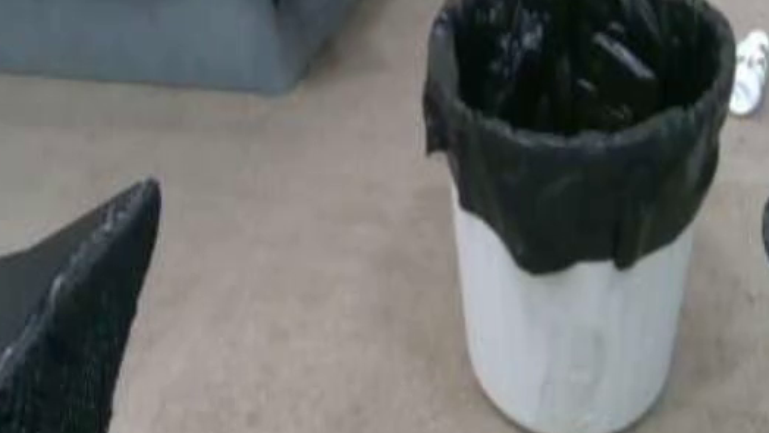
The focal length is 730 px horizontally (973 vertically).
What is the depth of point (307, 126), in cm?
107.8
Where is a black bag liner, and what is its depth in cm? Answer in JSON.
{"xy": [580, 79], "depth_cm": 70.7}
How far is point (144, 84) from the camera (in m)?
1.23
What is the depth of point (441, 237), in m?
0.87
